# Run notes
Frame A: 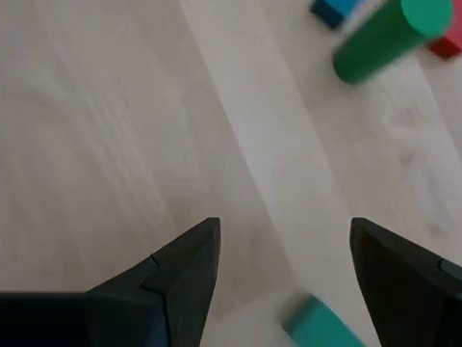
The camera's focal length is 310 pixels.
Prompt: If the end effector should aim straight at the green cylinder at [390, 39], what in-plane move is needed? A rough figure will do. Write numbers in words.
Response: Fifty-three millimetres to the right and sixty-four millimetres up.

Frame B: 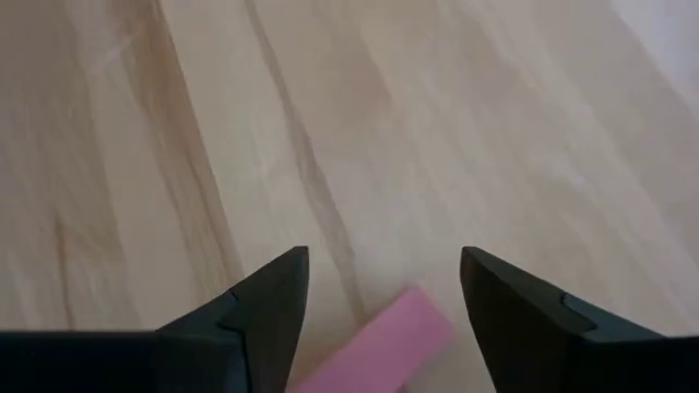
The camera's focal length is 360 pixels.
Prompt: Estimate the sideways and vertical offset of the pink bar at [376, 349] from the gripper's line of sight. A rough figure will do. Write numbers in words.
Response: One millimetre to the left and forty-four millimetres down.

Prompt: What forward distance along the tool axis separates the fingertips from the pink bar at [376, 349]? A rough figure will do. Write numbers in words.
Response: Nine millimetres.

